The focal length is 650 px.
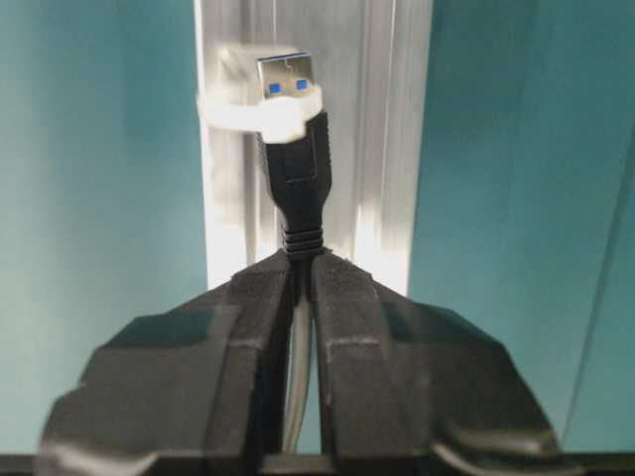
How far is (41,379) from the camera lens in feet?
0.696

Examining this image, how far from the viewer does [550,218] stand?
0.226 metres

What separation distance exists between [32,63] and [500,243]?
6.22 inches

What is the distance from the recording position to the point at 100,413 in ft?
0.218

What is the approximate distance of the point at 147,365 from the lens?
7.4 cm

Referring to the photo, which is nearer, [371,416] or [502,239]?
[371,416]

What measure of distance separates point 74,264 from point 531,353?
0.550 feet

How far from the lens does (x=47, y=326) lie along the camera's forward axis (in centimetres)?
20.6

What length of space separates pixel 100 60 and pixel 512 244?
14.6cm

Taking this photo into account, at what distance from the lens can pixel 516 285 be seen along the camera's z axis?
0.765 ft

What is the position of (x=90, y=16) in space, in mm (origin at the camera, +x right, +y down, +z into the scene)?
(-60, -63, 174)

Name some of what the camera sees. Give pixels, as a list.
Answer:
- USB cable [299, 178]
- ring [239, 111]

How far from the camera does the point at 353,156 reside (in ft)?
0.611

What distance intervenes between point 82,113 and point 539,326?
0.575 ft

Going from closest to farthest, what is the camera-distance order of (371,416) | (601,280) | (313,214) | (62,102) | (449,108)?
(371,416)
(313,214)
(62,102)
(449,108)
(601,280)

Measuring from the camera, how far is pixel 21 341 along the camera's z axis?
0.676 feet

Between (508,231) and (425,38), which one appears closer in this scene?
(425,38)

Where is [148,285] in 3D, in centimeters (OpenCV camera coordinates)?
(-5.3, 1.2, 20.7)
